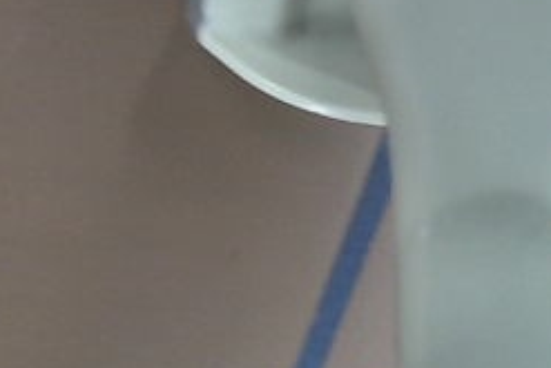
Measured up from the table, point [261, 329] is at 0.0 centimeters.
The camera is 23.8 centimeters above the table.
